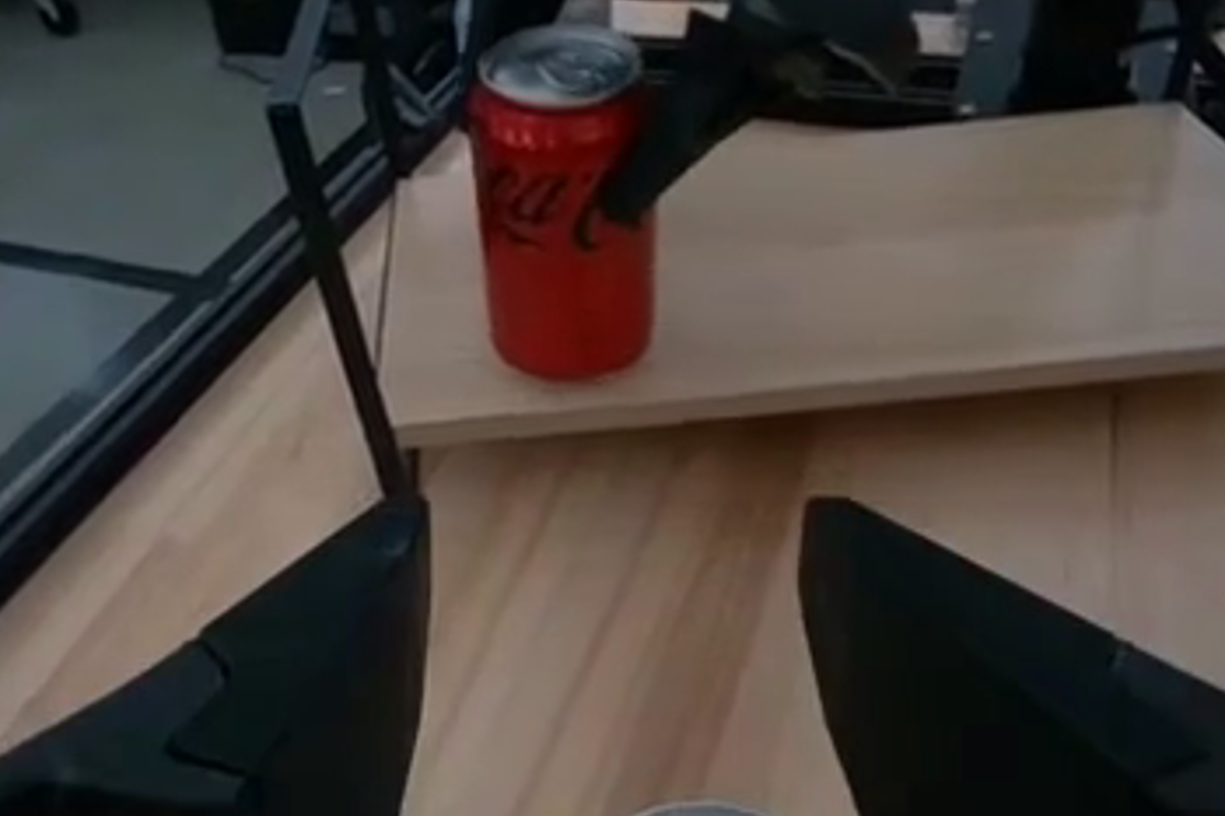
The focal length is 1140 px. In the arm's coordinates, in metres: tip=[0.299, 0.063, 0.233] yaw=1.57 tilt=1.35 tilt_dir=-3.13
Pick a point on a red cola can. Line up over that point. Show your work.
Red cola can: pixel (558, 103)
Where the gripper would land: below the image
Gap right in the image: about -0.003 m
Gap up in the image: about 0.271 m
Image right, in the arm's axes = (cos(yaw), sin(yaw)) = (cos(1.57), sin(1.57)) = (0.001, 1.000)
Image up, in the arm's axes = (-sin(yaw), cos(yaw)) = (-1.000, 0.001)
Move = gap right * image right + gap up * image up = -0.003 * (0.001, 1.000) + 0.271 * (-1.000, 0.001) = (-0.271, -0.003) m
Target = tip + move = (0.299, 0.063) + (-0.271, -0.003) = (0.028, 0.060) m
Distance to move = sqrt((-0.271)^2 + (-0.003)^2) = 0.271 m
Lined up before moving (within 0.02 m)? 0.271 >= 0.02, so no
